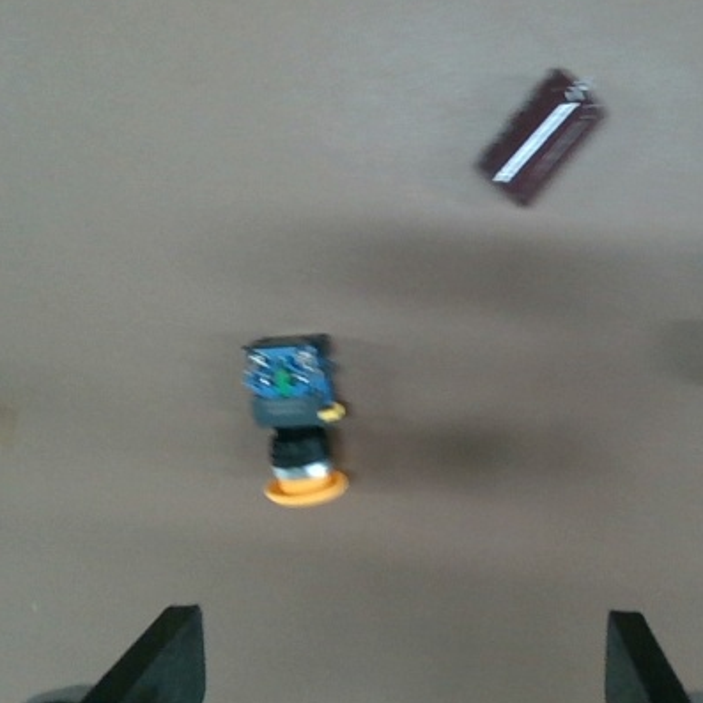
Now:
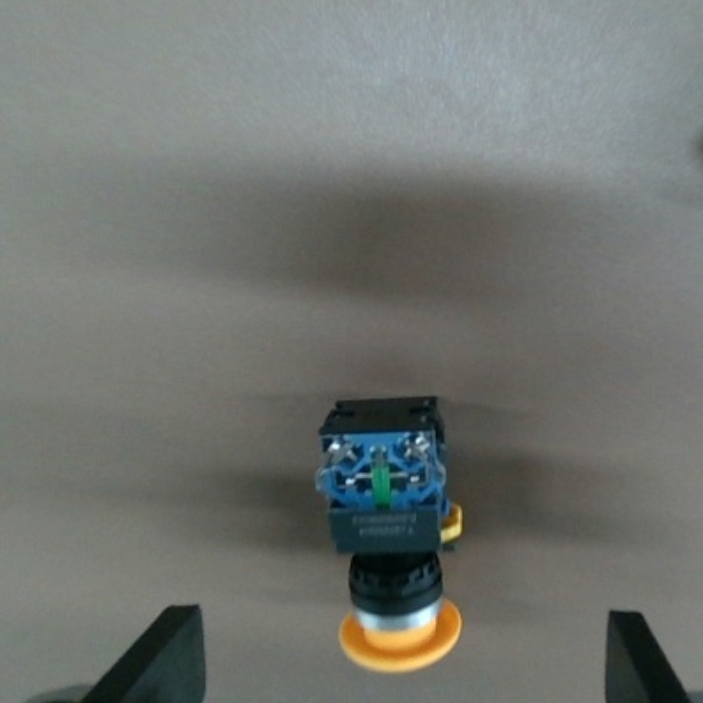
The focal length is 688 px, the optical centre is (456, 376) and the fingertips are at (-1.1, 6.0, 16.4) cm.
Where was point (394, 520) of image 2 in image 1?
[290, 404]
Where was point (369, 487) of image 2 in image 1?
[273, 383]
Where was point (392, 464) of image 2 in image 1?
[287, 368]
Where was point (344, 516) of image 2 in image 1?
[259, 401]
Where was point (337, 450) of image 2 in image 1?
[253, 359]
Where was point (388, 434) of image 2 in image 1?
[283, 348]
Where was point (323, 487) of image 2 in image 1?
[246, 384]
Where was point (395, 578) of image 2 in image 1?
[295, 444]
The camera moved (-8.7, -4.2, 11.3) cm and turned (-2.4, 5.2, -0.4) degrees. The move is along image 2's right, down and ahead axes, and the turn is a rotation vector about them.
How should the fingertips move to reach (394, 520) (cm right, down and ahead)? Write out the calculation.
In image 1: (290, 404)
Lens distortion: small
With the camera's turn undone = (290, 404) rotated by (2.4, -5.2, 0.4) degrees = (222, 374)
Shift in x = 222 − 394 = -172 px
Pixels from centre = 222 − 456 = -234 px
Depth = (focal length × move right − pixels from centre × move ahead) / shift = (688 × (-8.7) − (-234) × 11.3) / (-172) = (-5985.6 − (-2644.2)) / (-172) = -3341.4 / (-172) = 19.4 cm
Right of the camera = (x − centre x) × depth / focal length = (394 − 456) × 19.4 / 688 = -1.7 cm
Down from the camera = (y − centre y) × depth / focal length = (520 − 376) × 19.4 / 688 = 4.1 cm
Offset = (right, down, depth) − fingertips = (-1.7, 4.1, 19.4) − (-1.1, 6.0, 16.4) = (-0.6, -1.9, 3.0) cm
Between the fingers? no
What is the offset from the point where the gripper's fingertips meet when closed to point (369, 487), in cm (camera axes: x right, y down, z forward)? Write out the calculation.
In image 1: (273, 383)
Lens distortion: small
With the camera's turn undone = (273, 383) rotated by (2.4, -5.2, 0.4) degrees = (204, 352)
Shift in x = 204 − 369 = -165 px
Pixels from centre = 204 − 456 = -252 px
Depth = (focal length × move right − pixels from centre × move ahead) / shift = (688 × (-8.7) − (-252) × 11.3) / (-165) = (-5985.6 − (-2847.6)) / (-165) = -3138 / (-165) = 19.0 cm
Right of the camera = (x − centre x) × depth / focal length = (369 − 456) × 19.0 / 688 = -2.4 cm
Down from the camera = (y − centre y) × depth / focal length = (487 − 376) × 19.0 / 688 = 3.1 cm
Offset = (right, down, depth) − fingertips = (-2.4, 3.1, 19.0) − (-1.1, 6.0, 16.4) = (-1.3, -2.9, 2.6) cm
Between the fingers? no
